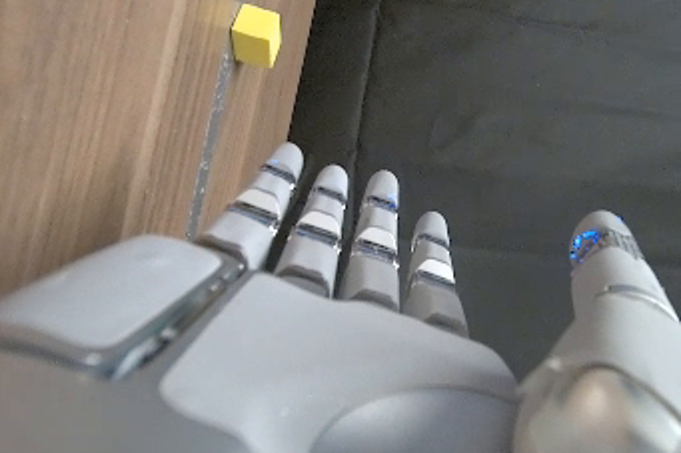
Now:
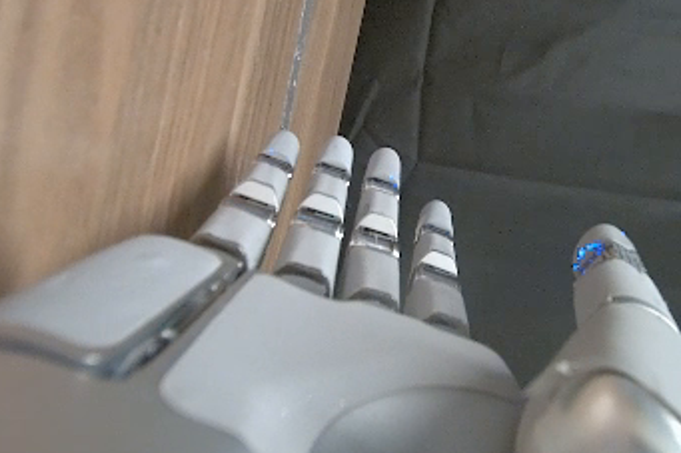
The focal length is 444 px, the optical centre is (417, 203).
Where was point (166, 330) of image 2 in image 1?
on the gripper
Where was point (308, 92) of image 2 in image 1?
[223, 189]
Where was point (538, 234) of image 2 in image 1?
[472, 296]
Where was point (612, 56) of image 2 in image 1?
[533, 128]
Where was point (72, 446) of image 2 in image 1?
on the gripper
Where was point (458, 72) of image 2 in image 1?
[390, 145]
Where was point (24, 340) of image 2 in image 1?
on the gripper
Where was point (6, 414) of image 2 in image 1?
on the gripper
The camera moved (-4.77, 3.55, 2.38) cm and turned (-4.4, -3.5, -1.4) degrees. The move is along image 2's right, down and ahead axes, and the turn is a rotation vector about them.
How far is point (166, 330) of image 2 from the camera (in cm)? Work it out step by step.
Match in image 1: it moves with the camera, so can't triangulate
Depth ≈ 6.3 cm
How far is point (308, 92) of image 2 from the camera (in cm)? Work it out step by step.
Match in image 1: (223, 189)
Lens distortion: small, but non-square pixels can throw off triangulation
Depth ≈ 32.7 cm
